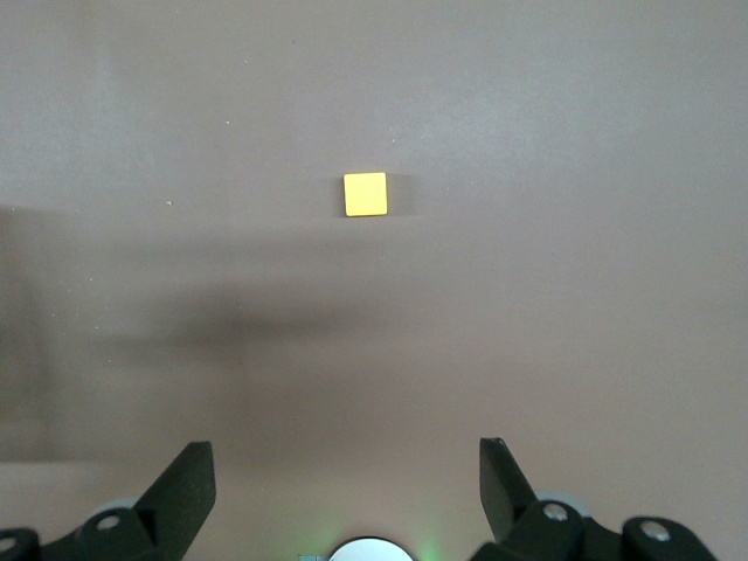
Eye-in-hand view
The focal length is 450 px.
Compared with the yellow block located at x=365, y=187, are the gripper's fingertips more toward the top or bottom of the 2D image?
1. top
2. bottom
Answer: 2
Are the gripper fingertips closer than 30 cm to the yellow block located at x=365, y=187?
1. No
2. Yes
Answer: 1
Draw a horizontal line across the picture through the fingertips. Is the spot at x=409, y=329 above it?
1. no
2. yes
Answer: 2
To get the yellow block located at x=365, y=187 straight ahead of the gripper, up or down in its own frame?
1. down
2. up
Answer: 2
